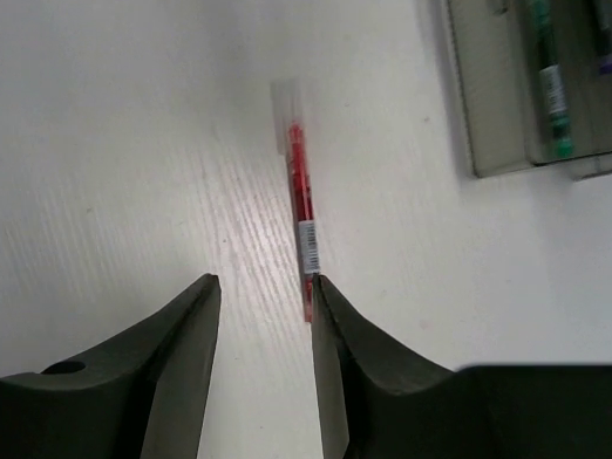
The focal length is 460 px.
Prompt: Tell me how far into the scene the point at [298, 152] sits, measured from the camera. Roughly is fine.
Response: 27 centimeters, roughly.

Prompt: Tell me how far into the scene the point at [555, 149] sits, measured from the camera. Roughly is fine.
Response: 31 centimeters, roughly.

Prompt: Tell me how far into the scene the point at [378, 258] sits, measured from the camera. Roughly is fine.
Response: 28 centimeters, roughly.

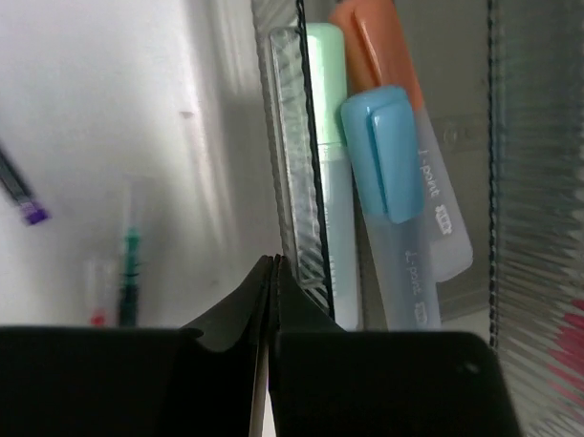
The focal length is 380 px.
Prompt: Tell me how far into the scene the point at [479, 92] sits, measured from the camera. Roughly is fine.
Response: 23 centimeters, roughly.

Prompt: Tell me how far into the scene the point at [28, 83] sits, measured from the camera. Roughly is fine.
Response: 17 centimeters, roughly.

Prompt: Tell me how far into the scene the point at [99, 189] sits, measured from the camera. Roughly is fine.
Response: 18 centimeters, roughly.

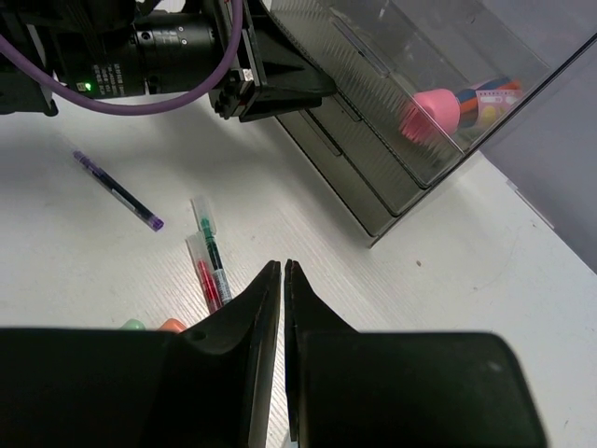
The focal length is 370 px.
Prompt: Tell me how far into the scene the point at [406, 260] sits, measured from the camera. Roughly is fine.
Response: 41 centimeters, roughly.

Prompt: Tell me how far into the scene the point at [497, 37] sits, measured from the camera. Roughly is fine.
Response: 37 centimeters, roughly.

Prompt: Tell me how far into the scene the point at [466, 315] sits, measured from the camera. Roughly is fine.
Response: 40 centimeters, roughly.

